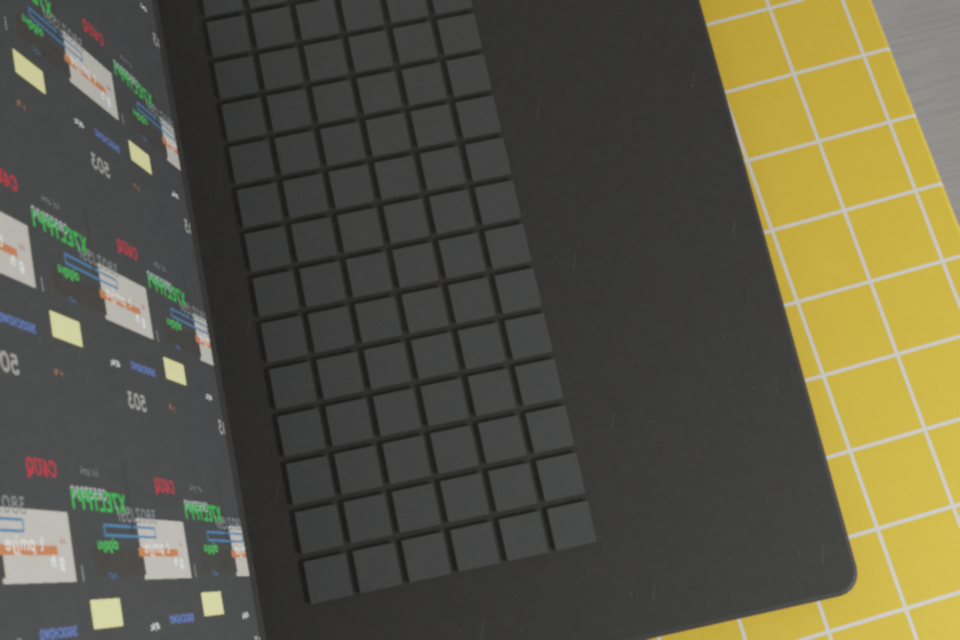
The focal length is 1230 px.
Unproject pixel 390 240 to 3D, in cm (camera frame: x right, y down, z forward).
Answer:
(-3.6, -3.2, 49.9)

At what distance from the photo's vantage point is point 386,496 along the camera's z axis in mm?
477

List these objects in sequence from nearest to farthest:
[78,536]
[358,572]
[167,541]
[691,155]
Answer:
[78,536] < [167,541] < [358,572] < [691,155]

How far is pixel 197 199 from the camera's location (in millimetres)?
503

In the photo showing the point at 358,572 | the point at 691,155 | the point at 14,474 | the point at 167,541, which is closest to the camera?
the point at 14,474

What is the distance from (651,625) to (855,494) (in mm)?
99

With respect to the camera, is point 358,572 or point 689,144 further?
point 689,144

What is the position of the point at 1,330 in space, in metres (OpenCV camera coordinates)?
(-0.123, 0.003, 0.318)

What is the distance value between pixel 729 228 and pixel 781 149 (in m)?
0.05

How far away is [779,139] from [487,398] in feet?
0.55

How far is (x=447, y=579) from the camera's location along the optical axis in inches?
18.49

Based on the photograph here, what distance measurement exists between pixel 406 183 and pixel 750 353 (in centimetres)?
15.4

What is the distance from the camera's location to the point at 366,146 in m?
0.51

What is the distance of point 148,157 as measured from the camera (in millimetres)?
462

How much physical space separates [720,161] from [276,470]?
219 mm

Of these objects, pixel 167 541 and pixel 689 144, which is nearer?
pixel 167 541

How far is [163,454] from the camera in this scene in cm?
40.6

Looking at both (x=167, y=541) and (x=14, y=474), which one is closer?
(x=14, y=474)

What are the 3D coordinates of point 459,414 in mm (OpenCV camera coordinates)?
(-8, 37, 483)

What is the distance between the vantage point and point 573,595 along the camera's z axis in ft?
1.54

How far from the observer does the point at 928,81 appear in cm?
150.3

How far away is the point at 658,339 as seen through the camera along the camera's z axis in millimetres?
491

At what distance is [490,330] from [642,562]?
0.352 ft
